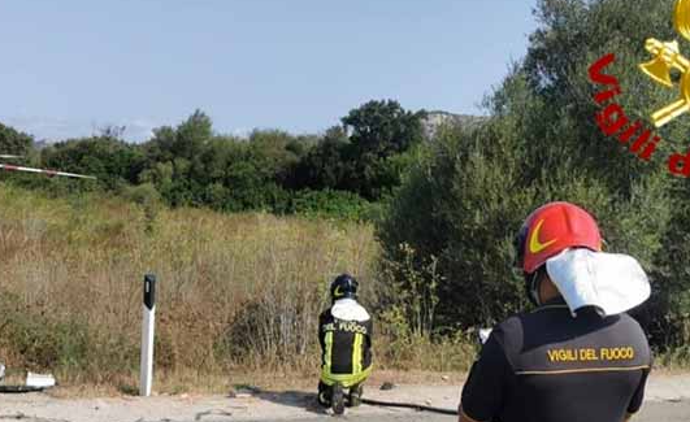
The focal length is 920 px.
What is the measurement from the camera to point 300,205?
4743 cm

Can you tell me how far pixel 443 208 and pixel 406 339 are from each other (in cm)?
243

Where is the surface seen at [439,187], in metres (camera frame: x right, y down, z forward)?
(1.40, -0.35, 13.88)

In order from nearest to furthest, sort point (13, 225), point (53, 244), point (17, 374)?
point (17, 374) → point (53, 244) → point (13, 225)

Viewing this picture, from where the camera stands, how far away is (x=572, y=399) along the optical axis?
2955mm

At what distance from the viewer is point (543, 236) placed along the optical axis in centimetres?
308

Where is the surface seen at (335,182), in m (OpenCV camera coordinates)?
(-0.54, -1.62, 52.46)

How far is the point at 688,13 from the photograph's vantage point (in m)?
14.2

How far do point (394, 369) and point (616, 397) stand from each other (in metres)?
8.43

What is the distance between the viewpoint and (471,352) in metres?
11.9

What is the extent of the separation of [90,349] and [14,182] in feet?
126

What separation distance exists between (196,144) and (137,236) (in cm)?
3973

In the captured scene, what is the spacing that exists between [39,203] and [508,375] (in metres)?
35.9

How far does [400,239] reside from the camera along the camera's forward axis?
46.3 ft

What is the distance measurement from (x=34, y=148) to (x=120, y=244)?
140 feet

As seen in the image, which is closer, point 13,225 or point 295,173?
point 13,225

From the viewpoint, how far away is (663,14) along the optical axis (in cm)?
1467

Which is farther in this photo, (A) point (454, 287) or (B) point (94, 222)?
(B) point (94, 222)

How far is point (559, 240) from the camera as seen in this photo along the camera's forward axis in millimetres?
3047

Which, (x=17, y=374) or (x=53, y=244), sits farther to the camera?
(x=53, y=244)

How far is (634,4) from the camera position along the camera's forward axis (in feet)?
48.9

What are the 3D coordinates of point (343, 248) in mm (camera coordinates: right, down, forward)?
(-27, 573, 14029)

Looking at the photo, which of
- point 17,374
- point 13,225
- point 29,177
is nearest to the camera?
point 17,374
